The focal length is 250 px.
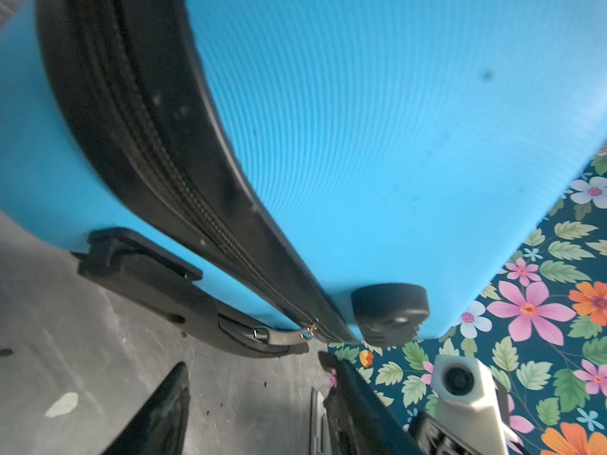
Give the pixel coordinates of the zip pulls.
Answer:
(286, 334)

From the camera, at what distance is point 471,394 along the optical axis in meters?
0.209

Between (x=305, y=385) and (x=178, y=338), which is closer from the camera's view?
(x=178, y=338)

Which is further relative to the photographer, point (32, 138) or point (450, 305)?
point (450, 305)

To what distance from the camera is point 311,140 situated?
2.24 inches

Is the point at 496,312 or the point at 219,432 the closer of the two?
the point at 219,432

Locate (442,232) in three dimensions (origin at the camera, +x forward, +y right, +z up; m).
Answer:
(0.072, 0.035, -0.001)

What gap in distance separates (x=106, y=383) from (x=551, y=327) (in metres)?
0.833

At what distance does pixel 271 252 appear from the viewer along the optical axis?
0.074 meters

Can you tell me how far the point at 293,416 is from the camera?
353mm

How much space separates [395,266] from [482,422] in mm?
194

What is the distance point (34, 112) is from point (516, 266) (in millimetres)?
884

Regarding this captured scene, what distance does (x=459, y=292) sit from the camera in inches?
4.14

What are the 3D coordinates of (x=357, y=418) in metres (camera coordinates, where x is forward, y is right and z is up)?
(0.073, 0.015, -0.050)

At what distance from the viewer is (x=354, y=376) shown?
81 mm

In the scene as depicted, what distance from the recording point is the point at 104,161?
0.177 ft

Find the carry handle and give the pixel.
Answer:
(152,271)

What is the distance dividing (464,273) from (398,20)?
7.5 centimetres

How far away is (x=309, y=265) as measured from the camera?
0.087 meters
